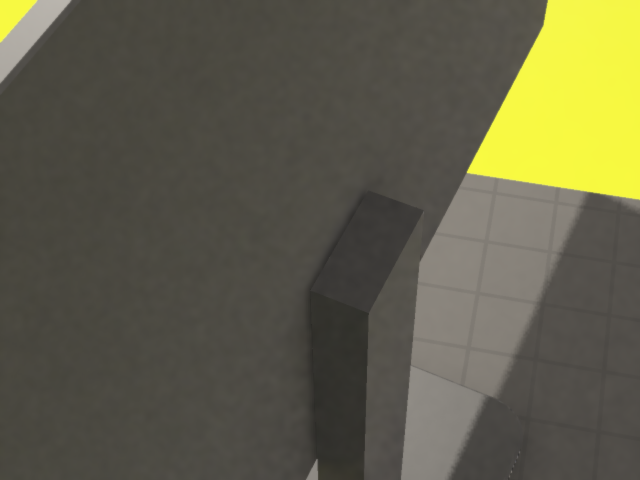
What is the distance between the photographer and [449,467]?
72.5 cm

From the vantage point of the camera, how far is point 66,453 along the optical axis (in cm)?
31.8

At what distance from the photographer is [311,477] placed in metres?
0.723

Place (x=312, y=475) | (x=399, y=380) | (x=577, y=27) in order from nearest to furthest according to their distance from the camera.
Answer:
1. (x=399, y=380)
2. (x=312, y=475)
3. (x=577, y=27)

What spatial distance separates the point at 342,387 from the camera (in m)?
0.527

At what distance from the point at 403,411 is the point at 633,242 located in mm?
280

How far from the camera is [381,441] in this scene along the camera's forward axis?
1.962 ft

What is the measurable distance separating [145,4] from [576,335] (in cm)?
56.8

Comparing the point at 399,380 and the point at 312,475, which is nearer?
the point at 399,380

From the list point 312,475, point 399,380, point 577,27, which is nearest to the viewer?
point 399,380

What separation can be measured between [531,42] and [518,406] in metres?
0.226

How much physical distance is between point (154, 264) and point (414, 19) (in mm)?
201

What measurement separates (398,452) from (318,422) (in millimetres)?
110

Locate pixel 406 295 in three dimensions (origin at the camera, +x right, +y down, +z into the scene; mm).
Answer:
(37, 24, 527)

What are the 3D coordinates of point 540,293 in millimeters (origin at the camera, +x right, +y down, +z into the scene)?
(146, 35, 809)

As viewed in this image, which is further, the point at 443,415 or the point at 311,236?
the point at 443,415

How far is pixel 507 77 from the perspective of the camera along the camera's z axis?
72.2 cm

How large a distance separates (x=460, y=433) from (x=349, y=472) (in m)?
0.163

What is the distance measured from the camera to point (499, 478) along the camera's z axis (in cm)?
72.0

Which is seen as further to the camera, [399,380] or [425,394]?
[425,394]

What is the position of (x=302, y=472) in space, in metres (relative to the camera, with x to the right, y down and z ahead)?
(-0.008, 0.111, 0.583)

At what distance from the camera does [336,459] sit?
0.586 m

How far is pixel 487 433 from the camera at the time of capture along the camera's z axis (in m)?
0.738
